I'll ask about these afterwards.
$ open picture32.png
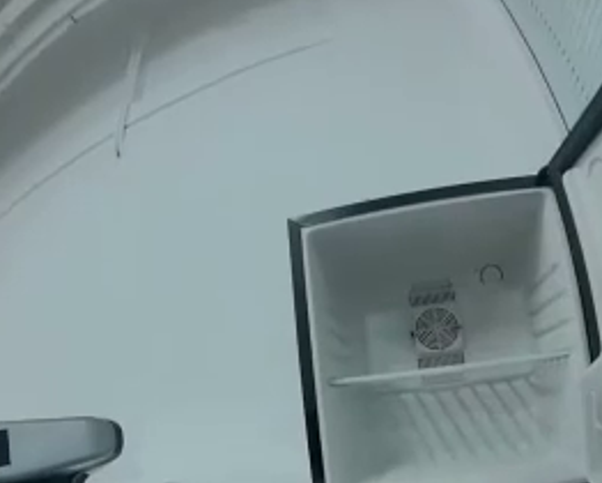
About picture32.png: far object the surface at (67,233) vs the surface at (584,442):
The surface at (67,233)
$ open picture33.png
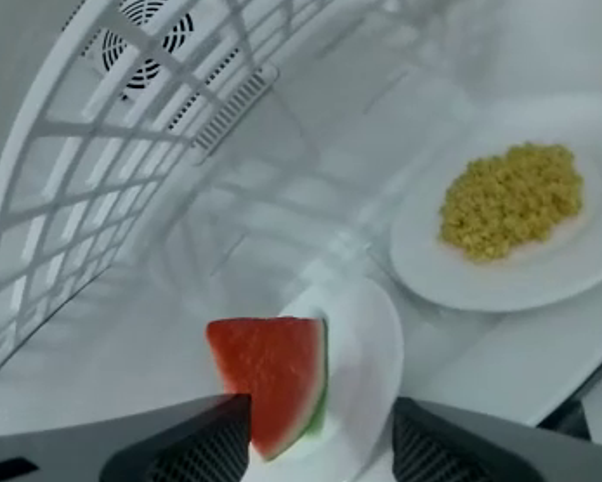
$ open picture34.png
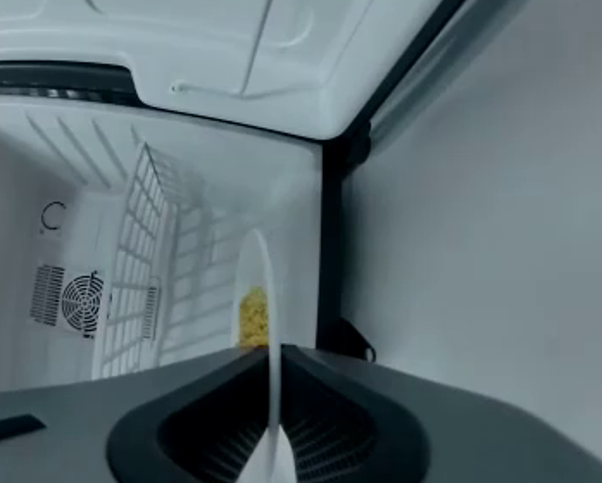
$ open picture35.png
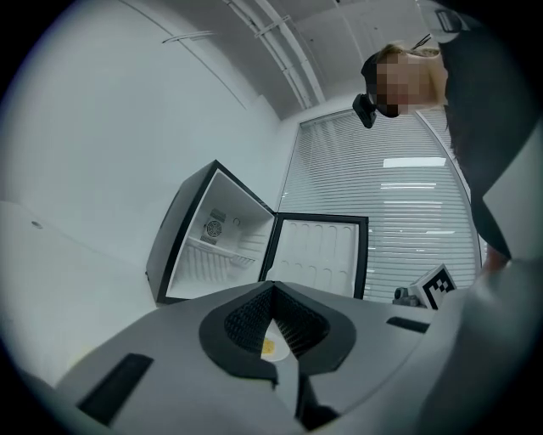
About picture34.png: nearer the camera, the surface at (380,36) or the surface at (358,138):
The surface at (380,36)
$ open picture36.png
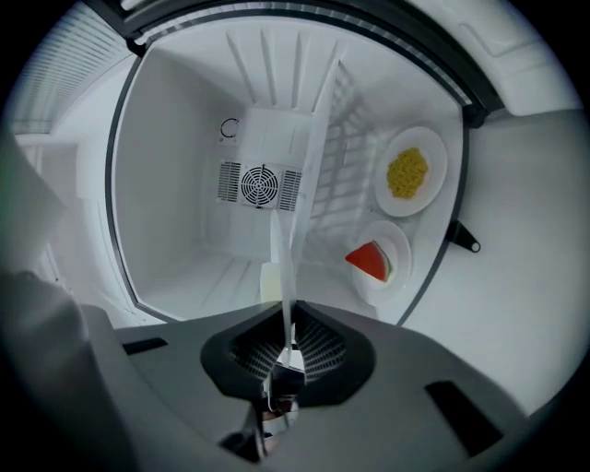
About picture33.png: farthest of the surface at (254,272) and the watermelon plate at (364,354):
The surface at (254,272)
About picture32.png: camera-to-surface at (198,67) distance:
5 ft
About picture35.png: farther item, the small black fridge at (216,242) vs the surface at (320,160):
The surface at (320,160)
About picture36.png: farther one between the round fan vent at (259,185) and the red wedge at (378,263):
The round fan vent
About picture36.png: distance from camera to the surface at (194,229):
1 ft
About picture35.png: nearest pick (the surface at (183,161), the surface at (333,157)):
The surface at (183,161)
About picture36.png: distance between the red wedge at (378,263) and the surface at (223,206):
1 ft
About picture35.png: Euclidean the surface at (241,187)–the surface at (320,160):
2 ft
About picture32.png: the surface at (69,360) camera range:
4 ft
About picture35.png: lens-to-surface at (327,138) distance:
3 ft
